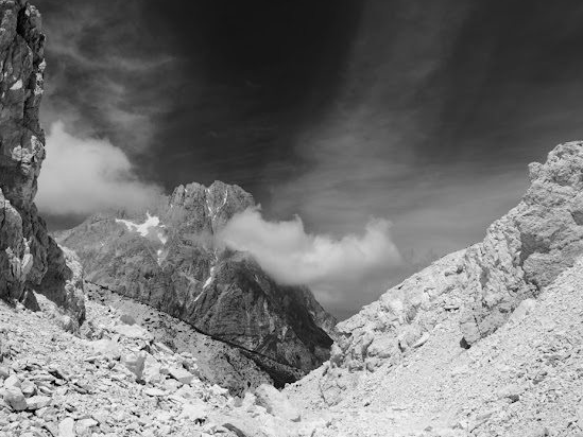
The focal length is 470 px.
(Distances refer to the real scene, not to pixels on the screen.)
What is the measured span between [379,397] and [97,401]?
26143mm

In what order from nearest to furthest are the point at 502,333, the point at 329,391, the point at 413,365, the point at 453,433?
the point at 453,433, the point at 502,333, the point at 413,365, the point at 329,391

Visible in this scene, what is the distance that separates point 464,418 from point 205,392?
13.0 m

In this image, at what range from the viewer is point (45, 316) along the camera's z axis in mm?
28804

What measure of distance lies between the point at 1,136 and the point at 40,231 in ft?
25.7

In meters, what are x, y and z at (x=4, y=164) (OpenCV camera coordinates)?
(-19.18, -3.59, 30.96)

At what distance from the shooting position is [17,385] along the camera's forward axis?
13.3 metres

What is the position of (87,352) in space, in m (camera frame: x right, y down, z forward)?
(-8.51, 5.60, 19.39)

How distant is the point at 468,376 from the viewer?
97.8 ft

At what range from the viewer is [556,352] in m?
22.9

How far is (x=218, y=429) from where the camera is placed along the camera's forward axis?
54.9ft

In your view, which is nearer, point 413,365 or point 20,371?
point 20,371

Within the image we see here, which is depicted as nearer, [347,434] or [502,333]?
[347,434]

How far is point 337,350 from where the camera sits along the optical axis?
5196 centimetres

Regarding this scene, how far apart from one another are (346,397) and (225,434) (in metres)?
28.7

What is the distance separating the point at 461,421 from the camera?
23.1 meters

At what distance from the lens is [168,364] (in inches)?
947

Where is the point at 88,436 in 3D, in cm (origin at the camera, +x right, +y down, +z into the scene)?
(-565, 607, 1293)

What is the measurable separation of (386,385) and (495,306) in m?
10.7

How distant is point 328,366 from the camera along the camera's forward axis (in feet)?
177

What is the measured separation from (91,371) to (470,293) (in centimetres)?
3522

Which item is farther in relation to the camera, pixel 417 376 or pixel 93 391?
pixel 417 376

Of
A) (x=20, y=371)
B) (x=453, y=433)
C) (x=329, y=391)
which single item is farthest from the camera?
(x=329, y=391)
